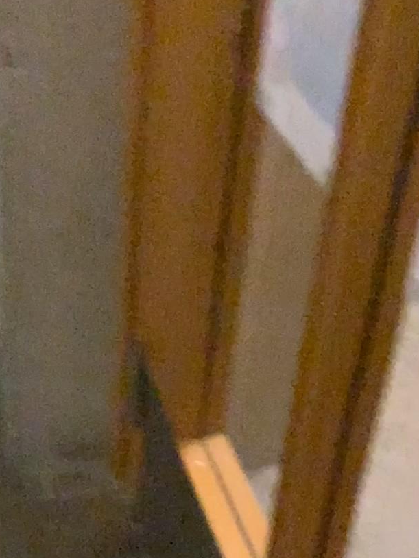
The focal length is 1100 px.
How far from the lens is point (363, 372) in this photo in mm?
1038

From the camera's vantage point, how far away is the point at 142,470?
5.62ft

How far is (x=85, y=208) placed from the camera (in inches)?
65.1

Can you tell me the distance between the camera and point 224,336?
1482 millimetres

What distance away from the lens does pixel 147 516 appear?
1709 millimetres

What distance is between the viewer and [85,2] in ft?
4.79

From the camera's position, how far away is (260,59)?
1194mm

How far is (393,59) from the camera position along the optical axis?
33.1 inches

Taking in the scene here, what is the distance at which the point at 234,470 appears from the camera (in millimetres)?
1567

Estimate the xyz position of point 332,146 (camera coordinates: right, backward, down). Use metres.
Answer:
(0.11, -0.98, -0.12)
